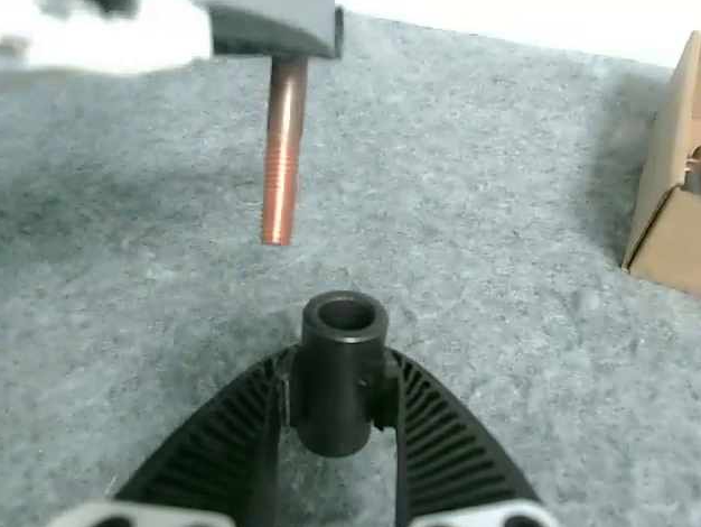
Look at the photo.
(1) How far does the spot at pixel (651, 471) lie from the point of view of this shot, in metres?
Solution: Approx. 0.164 m.
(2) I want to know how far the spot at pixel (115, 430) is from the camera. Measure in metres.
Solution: Approx. 0.181 m.
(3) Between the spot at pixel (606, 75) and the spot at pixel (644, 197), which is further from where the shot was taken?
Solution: The spot at pixel (606, 75).
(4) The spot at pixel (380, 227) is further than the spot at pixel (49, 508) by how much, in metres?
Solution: Approx. 0.084 m.
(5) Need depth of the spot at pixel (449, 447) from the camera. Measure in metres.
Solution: Approx. 0.091 m.
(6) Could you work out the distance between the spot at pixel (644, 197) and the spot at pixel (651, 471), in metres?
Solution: Approx. 0.127 m.
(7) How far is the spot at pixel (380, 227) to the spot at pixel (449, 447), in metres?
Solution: Approx. 0.164 m.
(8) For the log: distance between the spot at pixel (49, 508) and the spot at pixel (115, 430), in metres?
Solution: Approx. 0.030 m.
